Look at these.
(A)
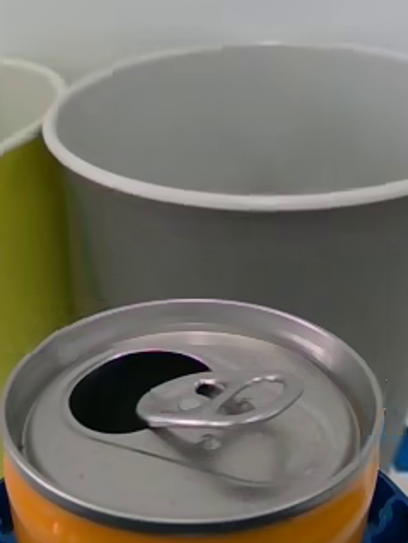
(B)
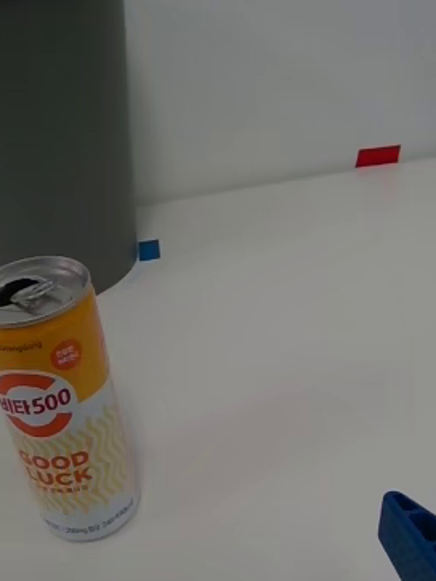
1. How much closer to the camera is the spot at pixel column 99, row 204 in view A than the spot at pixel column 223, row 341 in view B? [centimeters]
17.4
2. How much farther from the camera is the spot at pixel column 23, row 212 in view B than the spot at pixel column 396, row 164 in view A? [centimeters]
6.8
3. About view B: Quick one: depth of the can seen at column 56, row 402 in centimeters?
24.7
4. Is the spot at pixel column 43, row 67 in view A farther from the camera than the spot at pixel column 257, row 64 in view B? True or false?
false
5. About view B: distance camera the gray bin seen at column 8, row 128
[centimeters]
40.7
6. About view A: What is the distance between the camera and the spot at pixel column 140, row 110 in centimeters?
37.5
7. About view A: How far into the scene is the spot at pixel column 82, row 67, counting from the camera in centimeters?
41.8
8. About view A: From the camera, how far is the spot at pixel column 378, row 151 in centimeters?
38.3
